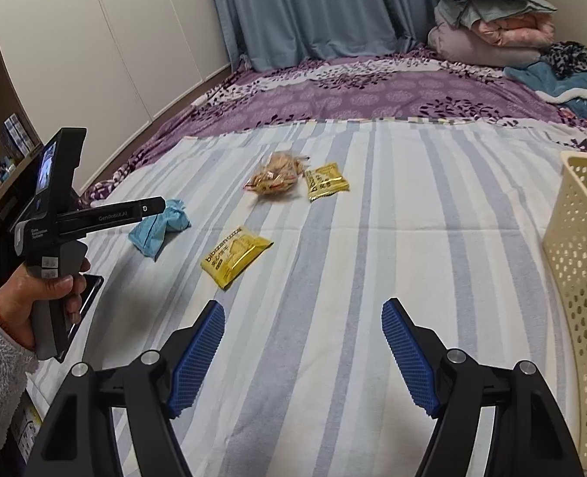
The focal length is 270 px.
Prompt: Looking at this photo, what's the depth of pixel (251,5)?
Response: The range from the camera to pixel (251,5) is 104.7 centimeters.

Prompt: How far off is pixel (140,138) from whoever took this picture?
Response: Relative to the camera, pixel (140,138) sits at a depth of 86.9 centimeters.

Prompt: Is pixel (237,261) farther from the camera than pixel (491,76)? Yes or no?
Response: no

